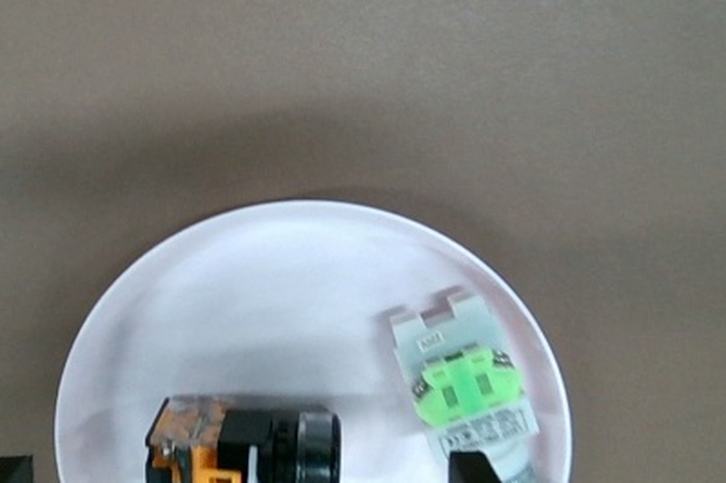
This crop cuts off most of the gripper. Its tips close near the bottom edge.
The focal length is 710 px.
Input: distance camera the plate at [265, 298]
(Unit: centimetres) Roughly is fine. Tell me briefly.
Output: Roughly 26cm from the viewpoint.
Input: Up or down, going by the wrist camera, to point the end effector at the plate? Tell me briefly.
Output: Should be up.
